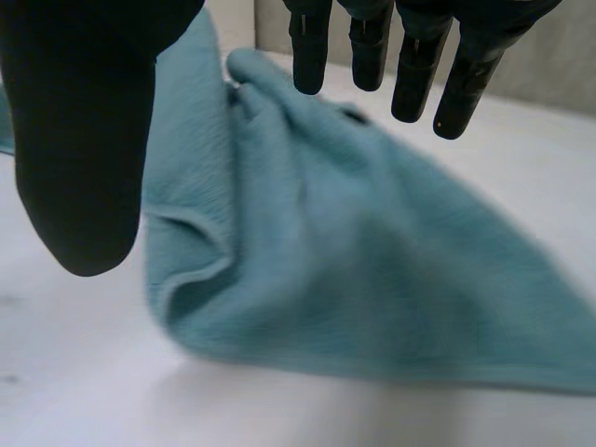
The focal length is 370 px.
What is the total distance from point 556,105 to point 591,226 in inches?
12.97

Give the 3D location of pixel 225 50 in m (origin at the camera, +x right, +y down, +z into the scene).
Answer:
(-0.156, -0.385, 0.827)

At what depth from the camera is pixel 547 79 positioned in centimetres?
53.5

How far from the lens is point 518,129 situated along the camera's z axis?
47.7 centimetres

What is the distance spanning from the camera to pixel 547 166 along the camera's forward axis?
39.1 cm

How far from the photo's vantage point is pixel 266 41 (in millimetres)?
872

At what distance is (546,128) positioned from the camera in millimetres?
486

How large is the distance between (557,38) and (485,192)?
33.6cm

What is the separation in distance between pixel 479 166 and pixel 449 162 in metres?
0.030

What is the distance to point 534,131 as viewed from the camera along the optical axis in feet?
1.549

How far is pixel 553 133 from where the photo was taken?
18.39 inches

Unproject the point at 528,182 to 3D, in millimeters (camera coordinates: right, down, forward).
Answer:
(231, -37, 360)

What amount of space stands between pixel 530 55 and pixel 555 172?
0.864 feet

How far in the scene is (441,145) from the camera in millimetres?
439

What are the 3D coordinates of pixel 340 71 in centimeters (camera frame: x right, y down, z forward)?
(8.9, -29.1, 71.3)

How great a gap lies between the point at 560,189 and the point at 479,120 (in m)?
0.187

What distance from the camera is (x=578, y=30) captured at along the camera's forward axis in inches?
19.39
